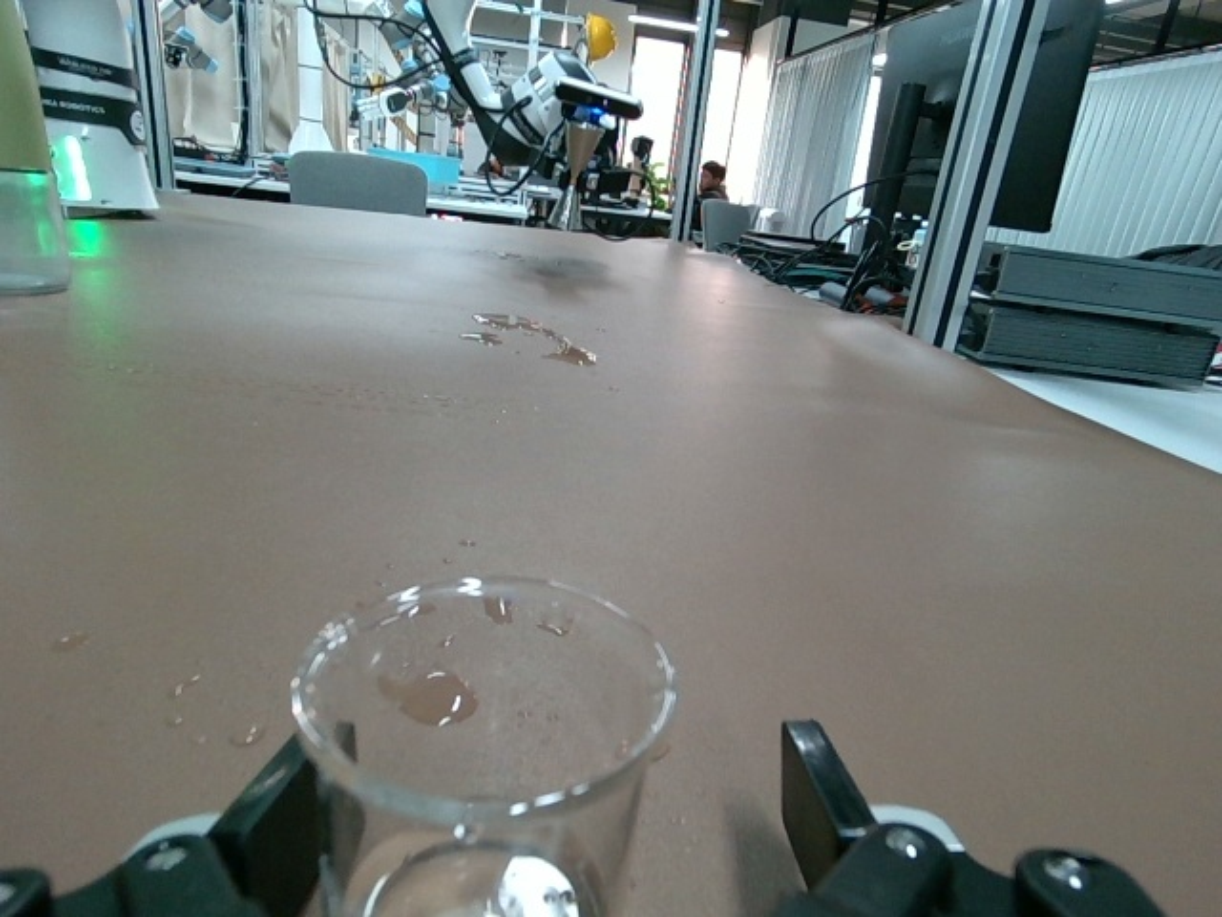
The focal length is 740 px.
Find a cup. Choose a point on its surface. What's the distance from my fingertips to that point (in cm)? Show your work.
Where the fingertips would meet: pixel (566, 730), depth ≈ 16.4 cm
Cup: pixel (482, 717), depth ≈ 17.6 cm
Ahead = object depth - fingertip depth = 17.6 - 16.4 = 1.2 cm
Right of the fingertips ≈ -2.1 cm
Down from the fingertips ≈ 0.1 cm
Distance = sqrt(ahead^2 + right^2 + down^2) = sqrt(1.2^2 + (-2.1)^2 + 0.1^2) = 2.4 cm
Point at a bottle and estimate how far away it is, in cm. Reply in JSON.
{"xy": [31, 214], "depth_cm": 52.1}
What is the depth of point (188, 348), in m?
0.46
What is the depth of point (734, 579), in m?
0.26
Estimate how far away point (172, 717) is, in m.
0.17
